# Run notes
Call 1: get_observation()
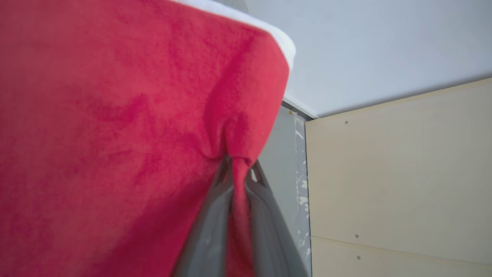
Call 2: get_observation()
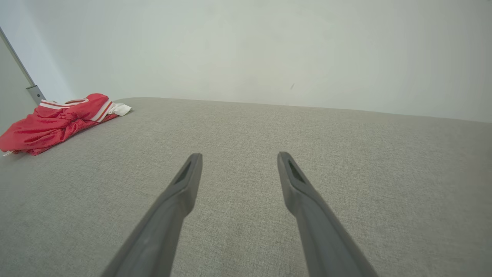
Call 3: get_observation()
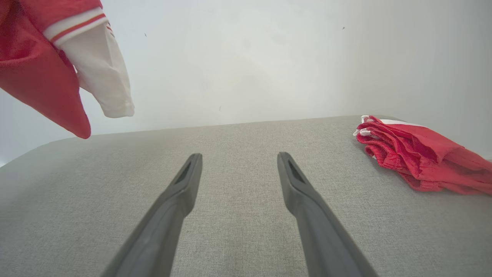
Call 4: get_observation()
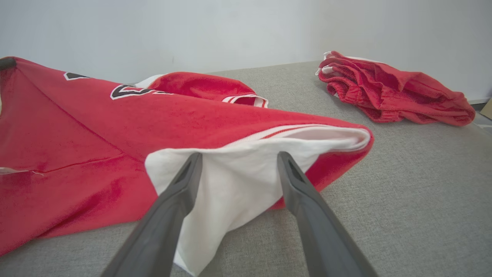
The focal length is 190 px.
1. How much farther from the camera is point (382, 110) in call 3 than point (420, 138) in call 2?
33.9 cm
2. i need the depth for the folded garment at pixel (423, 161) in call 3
22.8 cm
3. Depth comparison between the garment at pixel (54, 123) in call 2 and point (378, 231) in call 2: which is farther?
The garment at pixel (54, 123) in call 2
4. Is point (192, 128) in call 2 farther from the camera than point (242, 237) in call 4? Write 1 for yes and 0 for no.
1
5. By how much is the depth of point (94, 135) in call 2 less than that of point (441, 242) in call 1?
7.4 cm
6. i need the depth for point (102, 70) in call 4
54.8 cm
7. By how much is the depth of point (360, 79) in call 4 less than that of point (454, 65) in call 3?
28.5 cm
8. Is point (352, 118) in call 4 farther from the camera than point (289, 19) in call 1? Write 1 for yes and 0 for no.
0
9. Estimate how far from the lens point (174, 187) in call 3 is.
8.5 cm
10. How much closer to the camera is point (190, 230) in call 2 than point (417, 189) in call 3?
4.1 cm
